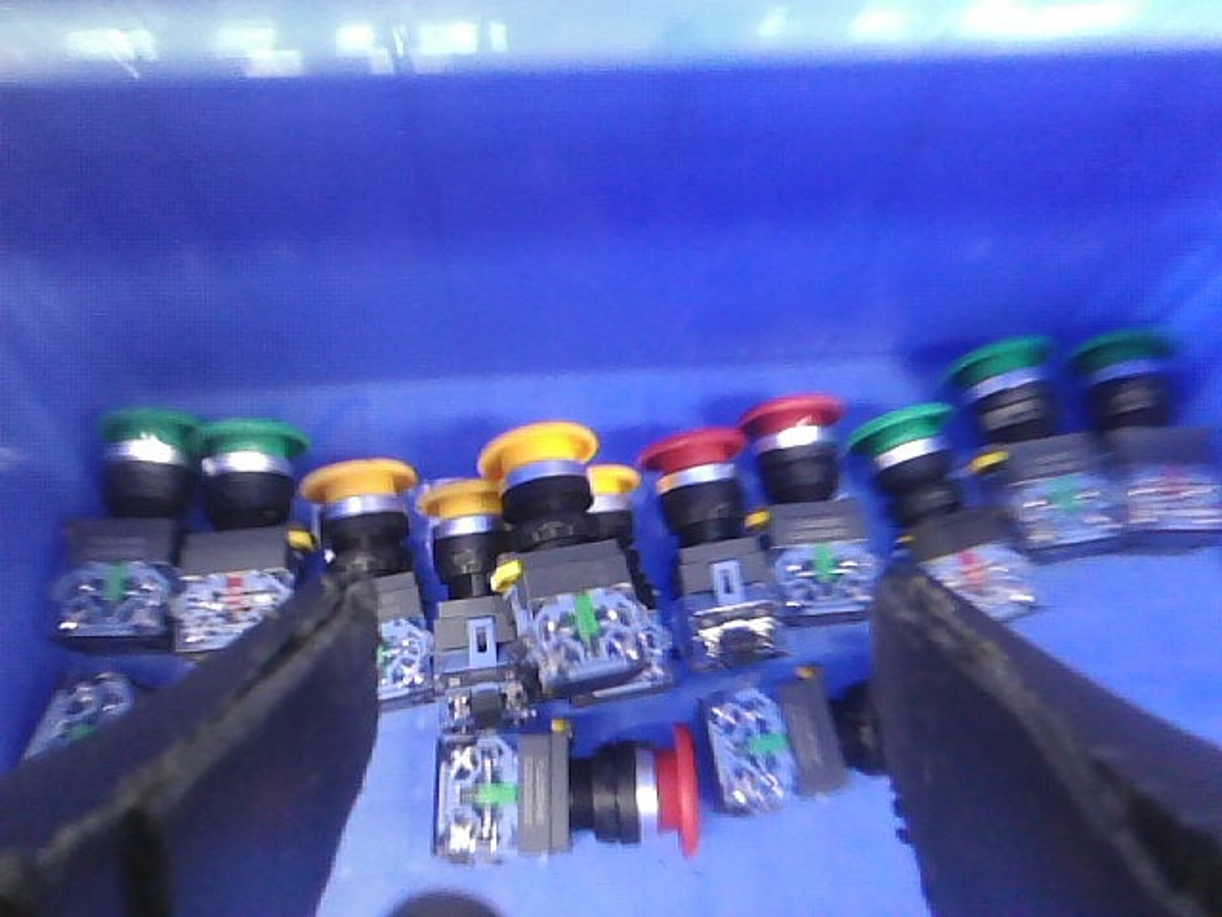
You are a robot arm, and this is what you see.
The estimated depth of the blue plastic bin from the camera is 11.2 inches.
